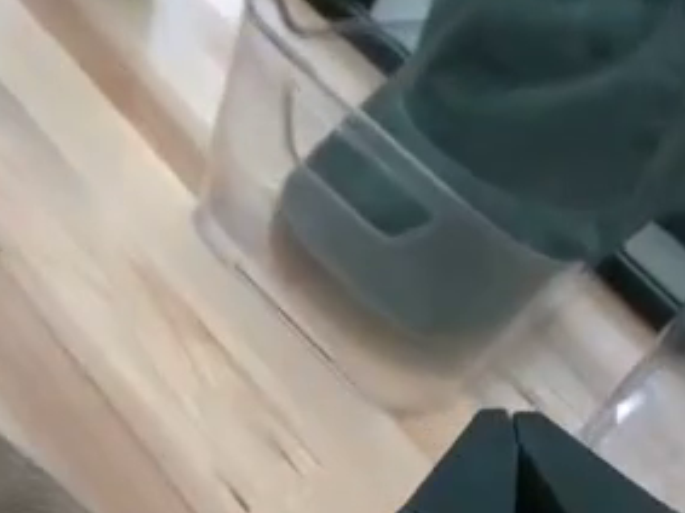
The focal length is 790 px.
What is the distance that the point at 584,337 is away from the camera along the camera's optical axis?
0.433 meters

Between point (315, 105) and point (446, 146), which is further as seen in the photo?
point (446, 146)

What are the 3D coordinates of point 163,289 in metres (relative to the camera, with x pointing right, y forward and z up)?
(-0.072, 0.330, -0.014)

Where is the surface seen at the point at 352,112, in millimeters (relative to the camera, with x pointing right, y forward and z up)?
(4, 284, 51)

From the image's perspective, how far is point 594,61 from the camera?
32.5 centimetres

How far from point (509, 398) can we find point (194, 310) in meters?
0.152

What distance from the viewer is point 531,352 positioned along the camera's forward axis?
0.402 m

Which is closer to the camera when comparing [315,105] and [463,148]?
[315,105]

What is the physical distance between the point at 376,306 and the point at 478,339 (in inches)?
1.83

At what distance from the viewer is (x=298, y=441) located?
29.9 cm

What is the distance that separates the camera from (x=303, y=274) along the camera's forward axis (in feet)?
1.155

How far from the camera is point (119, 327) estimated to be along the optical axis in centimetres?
30.6

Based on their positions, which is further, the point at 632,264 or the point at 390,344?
the point at 632,264

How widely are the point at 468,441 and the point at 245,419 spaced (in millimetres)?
216

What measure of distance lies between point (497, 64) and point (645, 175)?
82 millimetres

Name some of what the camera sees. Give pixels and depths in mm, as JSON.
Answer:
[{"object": "dark grey cap", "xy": [601, 59], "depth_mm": 324}]

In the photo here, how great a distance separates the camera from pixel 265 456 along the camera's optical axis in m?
0.288

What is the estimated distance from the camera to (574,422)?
1.228 feet
